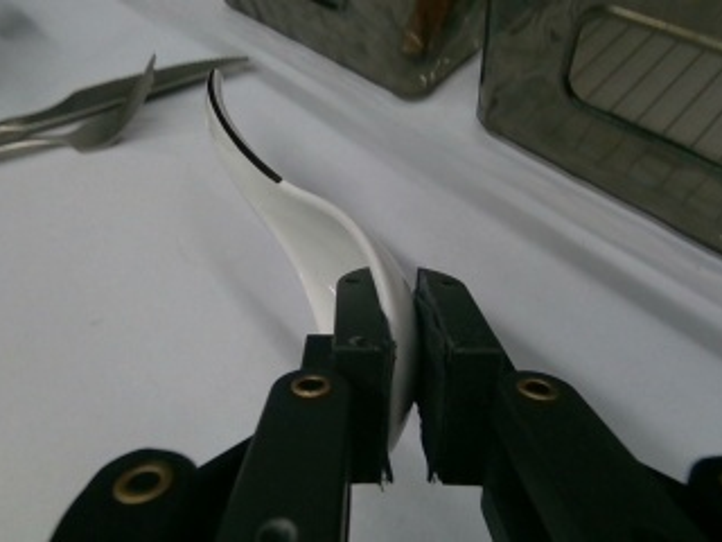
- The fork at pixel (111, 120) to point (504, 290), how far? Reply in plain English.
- Best guess: 197 mm.
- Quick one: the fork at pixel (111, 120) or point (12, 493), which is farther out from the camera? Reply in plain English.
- The fork at pixel (111, 120) is the more distant one.
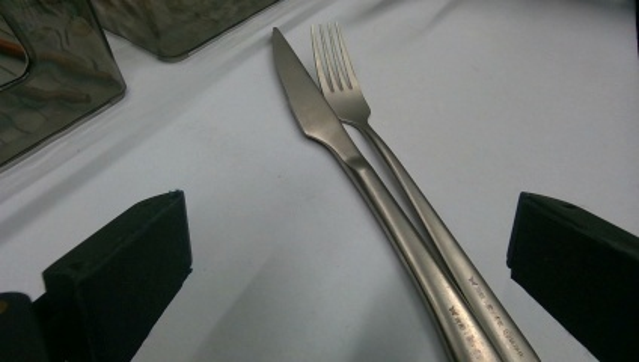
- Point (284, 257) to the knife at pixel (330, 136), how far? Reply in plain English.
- Best guess: 68 mm.
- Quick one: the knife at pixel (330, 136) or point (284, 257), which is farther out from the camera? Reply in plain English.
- The knife at pixel (330, 136) is the more distant one.
